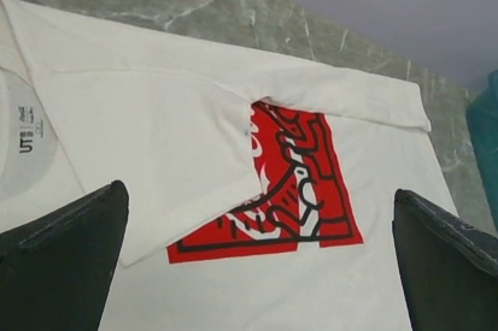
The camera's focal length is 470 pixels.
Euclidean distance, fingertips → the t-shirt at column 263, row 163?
Right now, the t-shirt at column 263, row 163 is 41.5 centimetres from the gripper tips.
